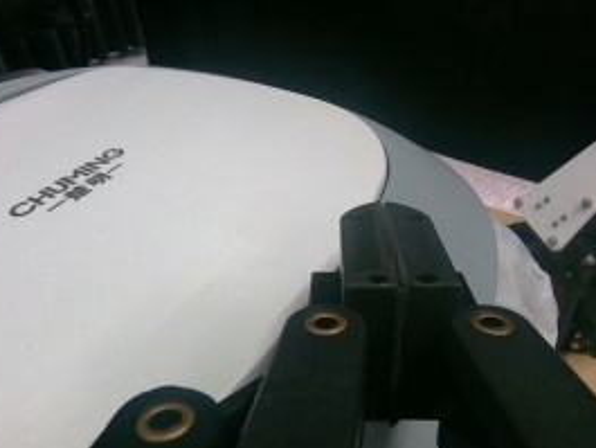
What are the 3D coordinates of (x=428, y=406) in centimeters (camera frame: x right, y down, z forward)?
(2.2, 3.1, 8.0)

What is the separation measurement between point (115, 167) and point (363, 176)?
0.258 feet

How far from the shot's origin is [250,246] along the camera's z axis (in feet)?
0.427

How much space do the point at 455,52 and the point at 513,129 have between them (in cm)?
26.7

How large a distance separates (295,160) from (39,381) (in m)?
0.093

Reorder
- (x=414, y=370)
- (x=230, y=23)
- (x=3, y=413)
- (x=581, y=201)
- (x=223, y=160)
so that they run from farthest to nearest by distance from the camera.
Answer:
(x=230, y=23), (x=581, y=201), (x=223, y=160), (x=3, y=413), (x=414, y=370)

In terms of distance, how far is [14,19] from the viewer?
3.235 feet

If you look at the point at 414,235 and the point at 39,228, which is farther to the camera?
the point at 39,228

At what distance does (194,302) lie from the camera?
117mm

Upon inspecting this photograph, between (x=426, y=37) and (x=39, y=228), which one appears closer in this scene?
(x=39, y=228)

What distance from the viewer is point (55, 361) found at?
0.107 meters

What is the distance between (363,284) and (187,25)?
1739 millimetres

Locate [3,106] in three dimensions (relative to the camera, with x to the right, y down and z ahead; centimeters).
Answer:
(-11.1, -4.4, 19.4)

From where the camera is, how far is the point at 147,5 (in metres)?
1.674

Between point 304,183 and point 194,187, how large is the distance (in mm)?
33

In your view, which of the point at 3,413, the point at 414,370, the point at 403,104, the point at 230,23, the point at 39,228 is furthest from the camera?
the point at 230,23

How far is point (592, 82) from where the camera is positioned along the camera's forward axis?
1.154m

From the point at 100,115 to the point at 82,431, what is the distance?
12.8 cm

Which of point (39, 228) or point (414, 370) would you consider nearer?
point (414, 370)

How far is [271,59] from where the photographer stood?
5.137ft

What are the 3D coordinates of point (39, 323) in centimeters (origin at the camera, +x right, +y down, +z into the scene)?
(-5.9, 2.3, 11.5)

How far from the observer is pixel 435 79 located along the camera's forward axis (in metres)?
1.344

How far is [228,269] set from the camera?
0.125m
